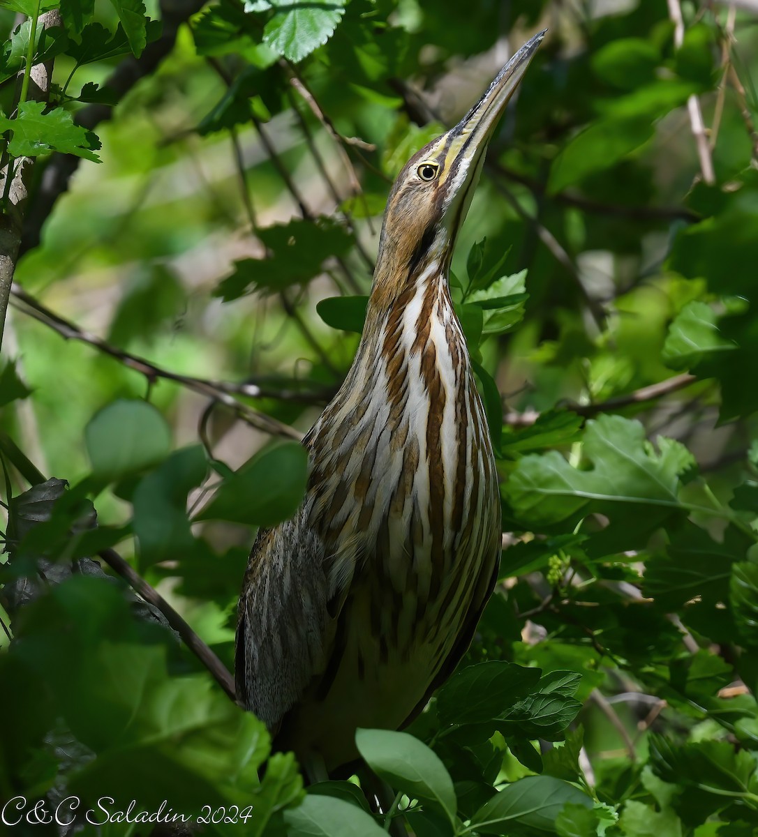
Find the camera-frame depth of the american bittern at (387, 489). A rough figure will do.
32 inches
